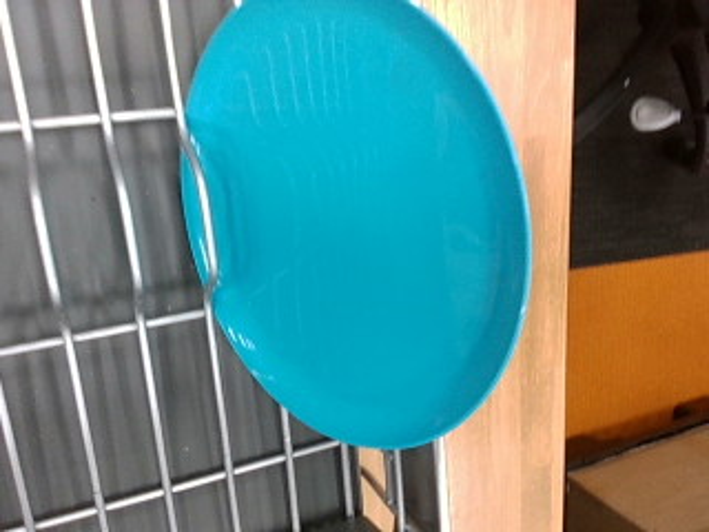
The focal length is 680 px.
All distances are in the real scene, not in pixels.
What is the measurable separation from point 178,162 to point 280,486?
0.177m

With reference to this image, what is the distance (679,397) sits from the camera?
1564 millimetres

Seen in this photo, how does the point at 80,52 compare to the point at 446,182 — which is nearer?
the point at 446,182

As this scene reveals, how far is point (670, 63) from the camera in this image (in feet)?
4.411

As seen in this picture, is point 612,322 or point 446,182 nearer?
point 446,182

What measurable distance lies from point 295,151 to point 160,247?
0.092m

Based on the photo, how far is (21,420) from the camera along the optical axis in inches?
12.17

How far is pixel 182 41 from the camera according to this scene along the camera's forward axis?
0.307 metres

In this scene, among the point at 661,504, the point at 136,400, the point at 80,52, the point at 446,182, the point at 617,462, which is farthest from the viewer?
the point at 617,462

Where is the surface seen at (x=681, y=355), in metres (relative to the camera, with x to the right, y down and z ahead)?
(0.712, 0.206, 1.542)

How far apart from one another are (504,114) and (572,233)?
992 mm

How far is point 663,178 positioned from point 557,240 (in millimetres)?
1096

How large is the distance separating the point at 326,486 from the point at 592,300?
1146 mm

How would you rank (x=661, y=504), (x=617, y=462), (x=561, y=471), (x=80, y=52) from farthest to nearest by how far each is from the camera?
(x=617, y=462)
(x=661, y=504)
(x=561, y=471)
(x=80, y=52)

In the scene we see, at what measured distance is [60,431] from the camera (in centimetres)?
31.6

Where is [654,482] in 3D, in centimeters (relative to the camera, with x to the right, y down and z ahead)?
(53.6, 40.4, 126.9)

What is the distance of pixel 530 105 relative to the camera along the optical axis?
424 mm

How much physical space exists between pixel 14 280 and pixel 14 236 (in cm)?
2.0

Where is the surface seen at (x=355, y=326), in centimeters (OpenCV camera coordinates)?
(-0.4, 2.5, 27.5)

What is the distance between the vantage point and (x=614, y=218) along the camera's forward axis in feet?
4.560

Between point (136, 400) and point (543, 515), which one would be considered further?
point (543, 515)

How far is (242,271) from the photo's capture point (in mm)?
309

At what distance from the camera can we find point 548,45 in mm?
419
